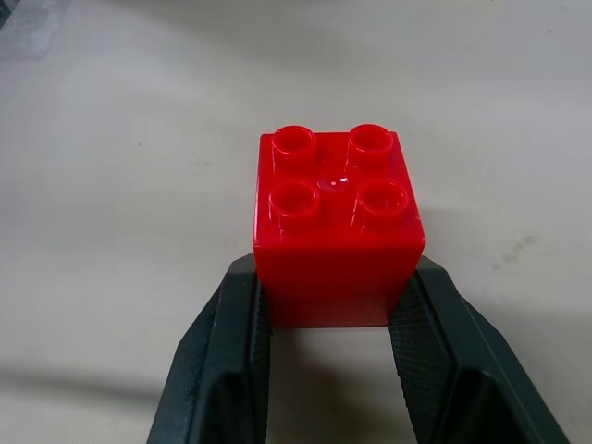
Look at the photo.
Input: What depth would a depth sensor at the camera report for the red cube at (338,222)?
Output: 6.9 cm.
Input: Please determine how far apart the red cube at (338,222) and the spot at pixel (388,220) are.
Output: 0.9 cm.
Input: I'd like the distance from the camera to the spot at pixel (353,252).
Output: 6.7 cm.
Input: From the camera, how far is the spot at pixel (240,278)?
Output: 7.5 cm.
